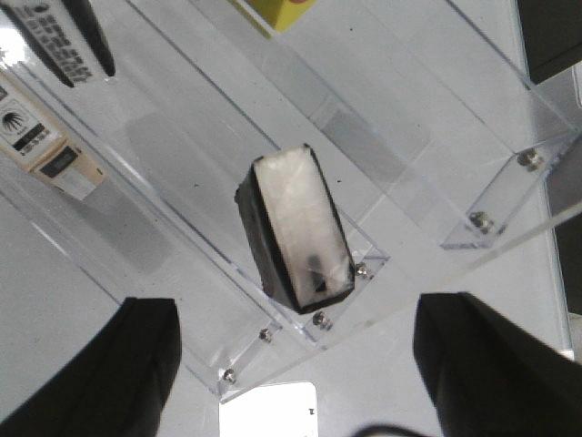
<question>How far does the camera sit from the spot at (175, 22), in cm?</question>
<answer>Around 30.9 centimetres</answer>
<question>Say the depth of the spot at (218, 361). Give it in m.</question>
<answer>Around 0.283 metres</answer>
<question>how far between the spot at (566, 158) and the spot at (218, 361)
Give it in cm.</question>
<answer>Around 22.2 centimetres</answer>
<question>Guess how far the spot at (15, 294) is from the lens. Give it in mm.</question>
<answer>Around 265 millimetres</answer>
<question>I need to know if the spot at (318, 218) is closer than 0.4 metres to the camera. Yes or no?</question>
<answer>Yes</answer>
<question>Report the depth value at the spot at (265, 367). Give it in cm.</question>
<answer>Around 28.9 centimetres</answer>
